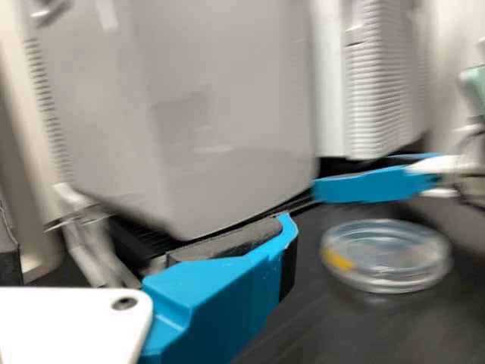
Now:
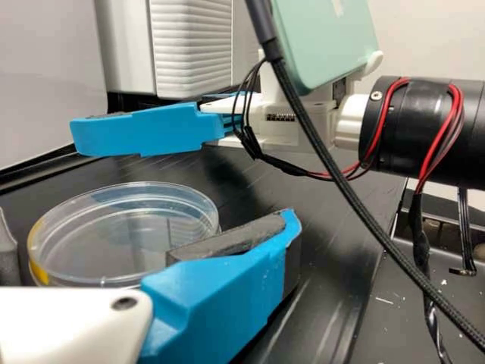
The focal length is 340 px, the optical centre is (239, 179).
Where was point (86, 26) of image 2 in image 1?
[307, 114]
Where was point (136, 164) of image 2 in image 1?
[346, 208]
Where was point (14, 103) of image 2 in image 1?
[272, 167]
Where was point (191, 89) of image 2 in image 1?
[378, 152]
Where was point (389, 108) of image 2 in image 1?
out of view
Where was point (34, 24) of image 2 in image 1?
[284, 118]
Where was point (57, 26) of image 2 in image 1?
[294, 117]
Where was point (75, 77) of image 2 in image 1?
[300, 148]
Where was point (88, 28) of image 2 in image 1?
[308, 115]
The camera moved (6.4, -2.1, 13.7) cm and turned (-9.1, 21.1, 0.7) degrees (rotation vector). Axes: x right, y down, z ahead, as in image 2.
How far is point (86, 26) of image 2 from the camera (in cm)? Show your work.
Same point in image 1: (307, 114)
Lens distortion: small
Corrected for the turn = (307, 114) rotated by (9.1, -21.1, -0.7) degrees = (179, 56)
Shift in x = 179 − 86 = 93 px
Pixels from centre = 179 − 239 = -60 px
Depth = (focal length × move right − pixels from centre × move ahead) / shift = (340 × 6.4 − (-60) × 13.7) / 93 = (2176 − (-822)) / 93 = 2998 / 93 = 32.2 cm
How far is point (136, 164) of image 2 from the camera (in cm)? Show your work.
Same point in image 1: (346, 208)
Lens distortion: small
Corrected for the turn = (346, 208) rotated by (9.1, -21.1, -0.7) degrees = (217, 153)
Shift in x = 217 − 136 = 81 px
Pixels from centre = 217 − 239 = -22 px
Depth = (focal length × move right − pixels from centre × move ahead) / shift = (340 × 6.4 − (-22) × 13.7) / 81 = (2176 − (-301.4)) / 81 = 2477.4 / 81 = 30.6 cm
